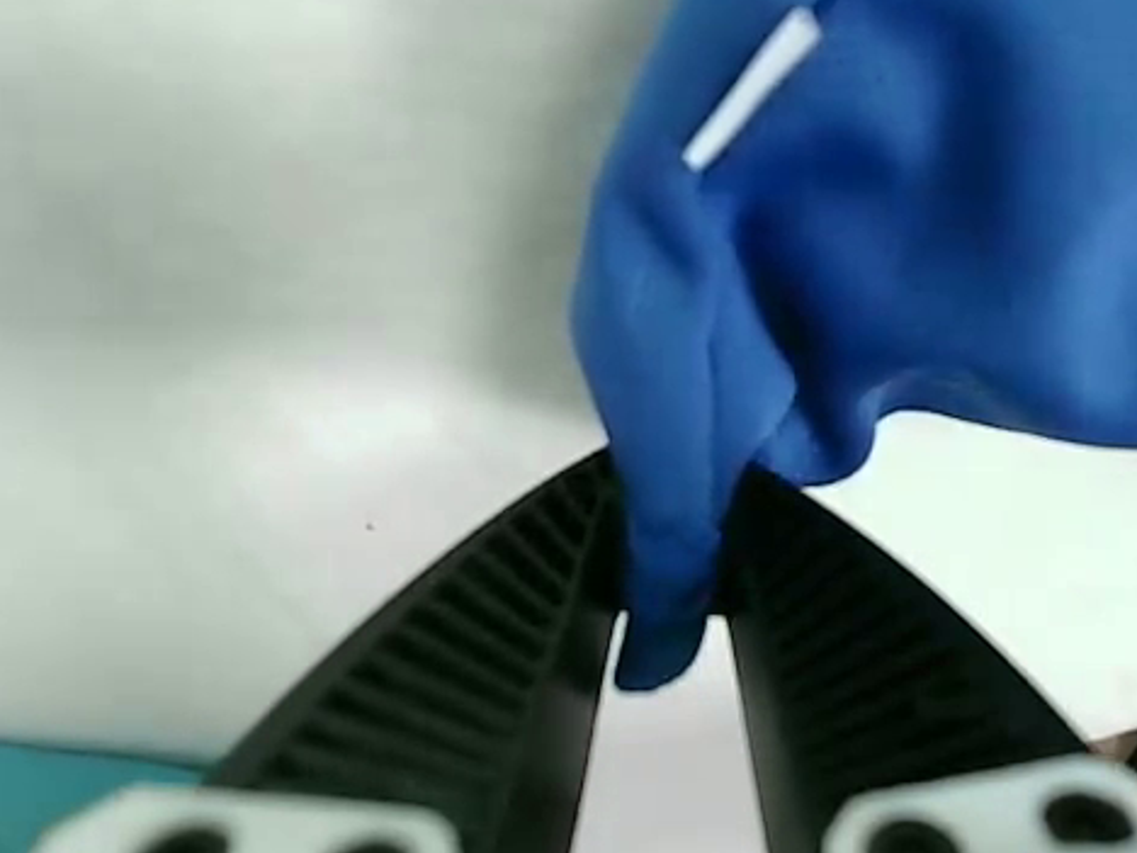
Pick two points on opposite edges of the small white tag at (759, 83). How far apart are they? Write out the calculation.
Real size ≈ 2.0 cm
Opposite edges: (691, 169), (812, 17)
Apparent size = √((812 - 691)² + (169 - 17)²) = 194 px
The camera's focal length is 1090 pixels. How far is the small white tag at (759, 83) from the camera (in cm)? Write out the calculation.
Distance = focal length × real size / apparent size = 1090 × 2.0 / 194 = 11.2 cm
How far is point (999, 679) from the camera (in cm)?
9.2
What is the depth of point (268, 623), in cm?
16.3
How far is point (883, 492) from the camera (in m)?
0.16
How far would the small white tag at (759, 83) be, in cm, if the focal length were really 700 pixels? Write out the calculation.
Distance = focal length × real size / apparent size = 700 × 2.0 / 194 = 7.2 cm
